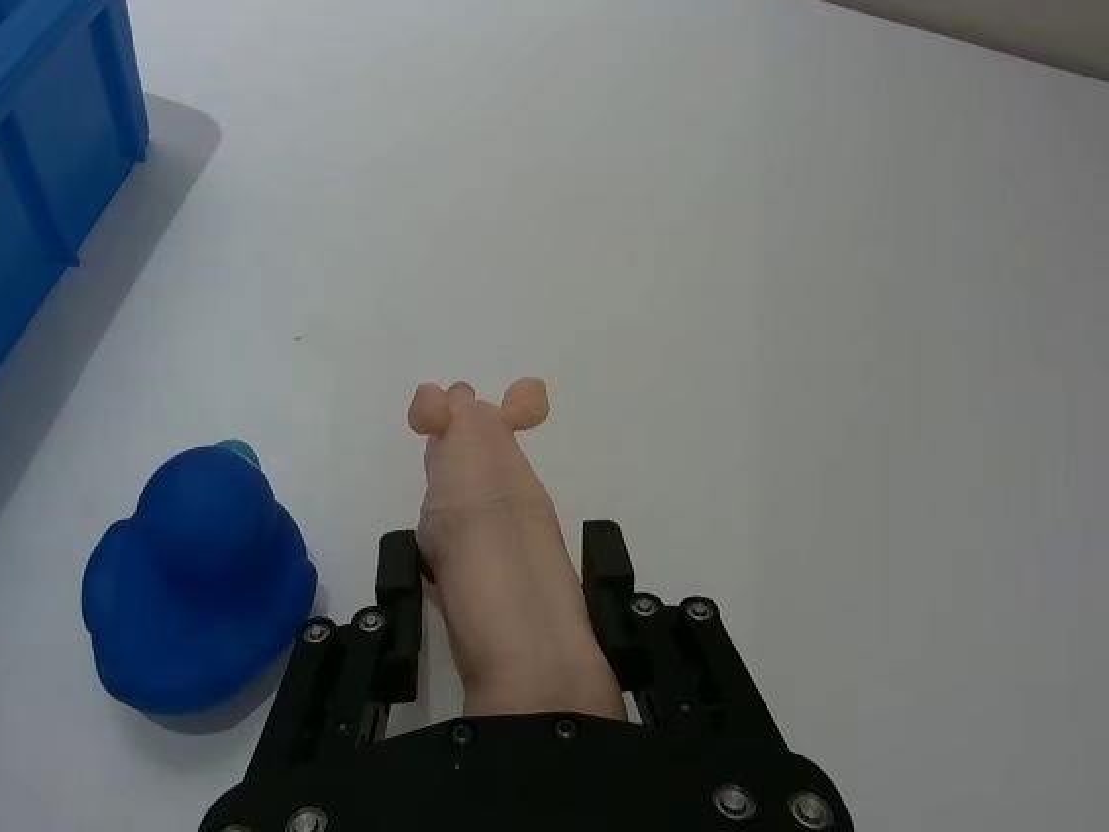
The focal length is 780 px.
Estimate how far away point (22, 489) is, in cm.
18.9
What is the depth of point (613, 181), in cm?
29.5
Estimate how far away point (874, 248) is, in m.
0.30
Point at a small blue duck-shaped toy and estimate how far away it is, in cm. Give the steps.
Location: (199, 585)
Opposite edges: (139, 502), (246, 683)
Size in the image = √((246 − 139)² + (683 − 502)²) = 210 px
True size ≈ 4.3 cm
Distance from the camera = focal length × true size / size in the image = 780 × 4.3 / 210 = 16.0 cm
